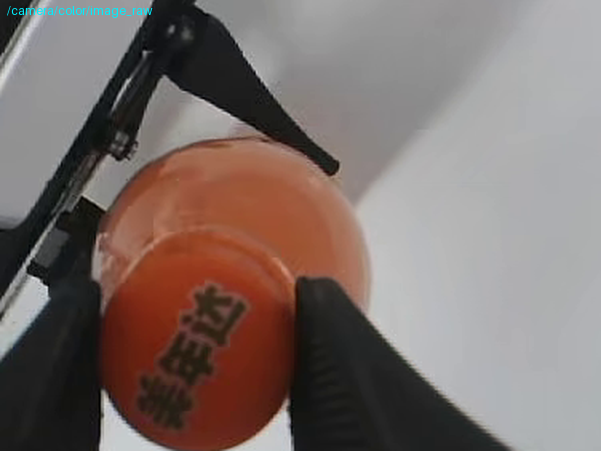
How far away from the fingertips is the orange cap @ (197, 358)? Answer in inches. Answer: That's about 0.4 inches.
